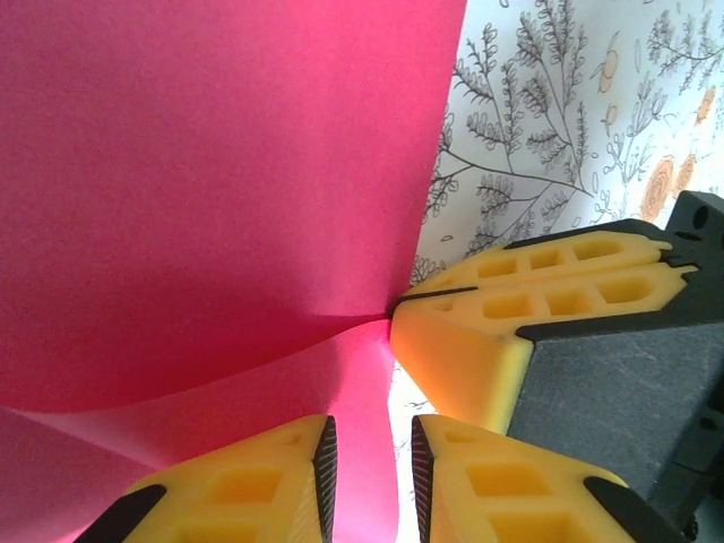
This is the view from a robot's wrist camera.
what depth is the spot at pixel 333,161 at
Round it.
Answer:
0.09 meters
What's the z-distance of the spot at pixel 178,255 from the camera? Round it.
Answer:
0.07 meters
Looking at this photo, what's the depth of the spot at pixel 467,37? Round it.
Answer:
0.10 meters
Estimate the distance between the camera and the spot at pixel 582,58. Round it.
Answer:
0.14 meters
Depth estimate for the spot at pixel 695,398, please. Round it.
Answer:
0.08 meters
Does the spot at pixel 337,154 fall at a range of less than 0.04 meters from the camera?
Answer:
no
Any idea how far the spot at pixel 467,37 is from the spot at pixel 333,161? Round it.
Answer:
0.05 meters
